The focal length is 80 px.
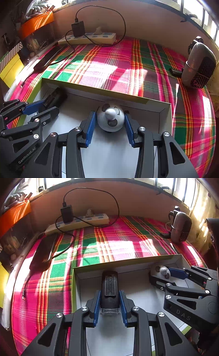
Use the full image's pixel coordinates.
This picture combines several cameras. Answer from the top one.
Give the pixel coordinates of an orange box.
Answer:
(36,23)

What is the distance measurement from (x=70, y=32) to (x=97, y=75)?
40.4 cm

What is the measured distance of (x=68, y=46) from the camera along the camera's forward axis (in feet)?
0.929

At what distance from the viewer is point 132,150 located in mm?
96

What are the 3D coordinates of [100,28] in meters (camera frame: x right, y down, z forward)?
(-0.033, -0.256, 0.271)

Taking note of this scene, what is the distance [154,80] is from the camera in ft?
0.560

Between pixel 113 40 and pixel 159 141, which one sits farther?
pixel 113 40

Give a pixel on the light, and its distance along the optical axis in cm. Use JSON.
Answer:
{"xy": [54, 97], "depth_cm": 12.2}

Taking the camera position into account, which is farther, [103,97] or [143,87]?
[143,87]

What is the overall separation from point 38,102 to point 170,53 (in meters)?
0.461

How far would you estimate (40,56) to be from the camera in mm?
285

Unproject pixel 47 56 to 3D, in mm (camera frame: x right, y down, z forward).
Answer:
(-229, -133, 233)

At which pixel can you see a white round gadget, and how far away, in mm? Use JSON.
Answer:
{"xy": [110, 117], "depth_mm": 102}

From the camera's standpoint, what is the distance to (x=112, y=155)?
94 mm

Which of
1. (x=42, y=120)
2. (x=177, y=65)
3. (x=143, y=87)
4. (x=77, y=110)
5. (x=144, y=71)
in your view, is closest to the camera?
(x=42, y=120)

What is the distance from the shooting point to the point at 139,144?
64 millimetres

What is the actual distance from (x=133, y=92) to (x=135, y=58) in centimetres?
12.0

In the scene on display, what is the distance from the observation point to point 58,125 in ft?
0.383

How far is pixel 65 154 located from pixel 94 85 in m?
0.136

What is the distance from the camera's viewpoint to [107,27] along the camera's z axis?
312 millimetres
